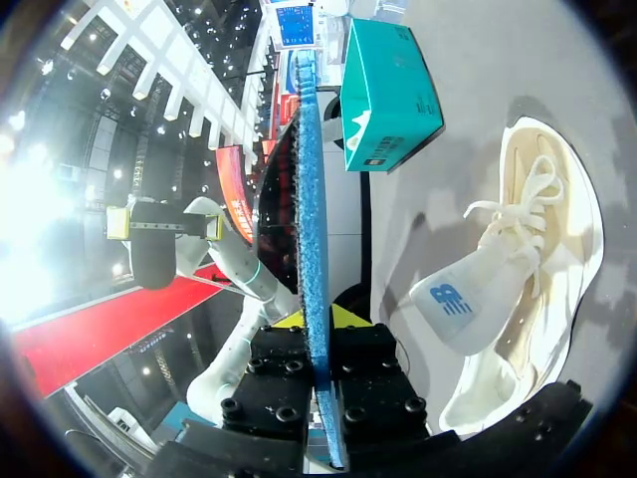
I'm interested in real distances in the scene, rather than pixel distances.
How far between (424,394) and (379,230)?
1.974 ft

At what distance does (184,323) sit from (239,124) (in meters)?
6.416

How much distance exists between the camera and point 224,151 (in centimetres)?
591.3

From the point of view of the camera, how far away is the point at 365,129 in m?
0.351

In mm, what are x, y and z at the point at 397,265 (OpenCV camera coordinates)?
(224, 108, 598)

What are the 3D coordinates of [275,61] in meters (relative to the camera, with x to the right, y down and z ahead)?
(-1.775, -6.266, 5.895)

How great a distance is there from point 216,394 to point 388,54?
80.3 cm

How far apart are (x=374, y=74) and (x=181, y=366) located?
7.131 meters

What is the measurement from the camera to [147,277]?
0.199 meters

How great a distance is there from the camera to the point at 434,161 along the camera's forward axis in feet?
1.170

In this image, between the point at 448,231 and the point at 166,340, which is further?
the point at 166,340

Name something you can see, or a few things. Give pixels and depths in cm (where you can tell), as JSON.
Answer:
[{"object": "shoe", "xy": [528, 289]}, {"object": "insole", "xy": [310, 229], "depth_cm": 5.4}]

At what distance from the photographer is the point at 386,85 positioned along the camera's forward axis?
0.293 m

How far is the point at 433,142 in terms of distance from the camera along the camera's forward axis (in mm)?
347

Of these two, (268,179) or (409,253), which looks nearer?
(409,253)

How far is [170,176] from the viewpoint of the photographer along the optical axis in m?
4.506

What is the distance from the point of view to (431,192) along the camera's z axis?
383mm

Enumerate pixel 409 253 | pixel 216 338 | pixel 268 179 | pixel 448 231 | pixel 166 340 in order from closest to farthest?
pixel 448 231
pixel 409 253
pixel 268 179
pixel 166 340
pixel 216 338
